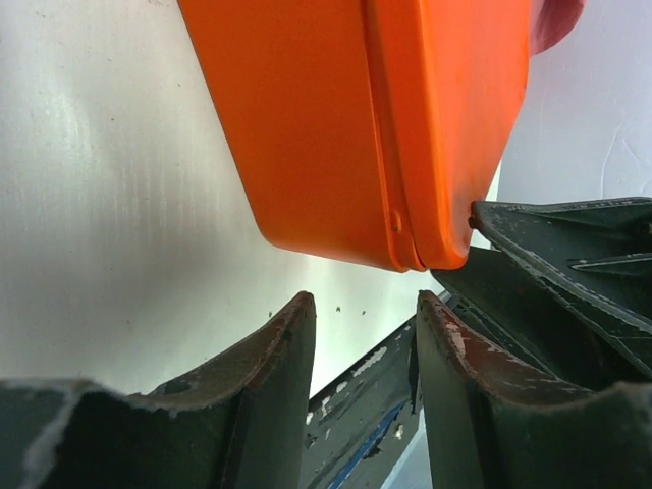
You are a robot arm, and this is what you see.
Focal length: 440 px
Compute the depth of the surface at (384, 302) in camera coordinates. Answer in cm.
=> The depth is 28.0 cm.
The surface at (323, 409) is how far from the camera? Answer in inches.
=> Roughly 8.9 in.
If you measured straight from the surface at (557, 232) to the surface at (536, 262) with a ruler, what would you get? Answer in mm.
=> It's about 21 mm.
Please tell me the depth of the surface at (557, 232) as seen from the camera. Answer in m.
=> It's 0.146 m away.
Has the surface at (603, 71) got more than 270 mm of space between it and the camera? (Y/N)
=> Y
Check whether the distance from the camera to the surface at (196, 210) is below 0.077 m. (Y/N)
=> N
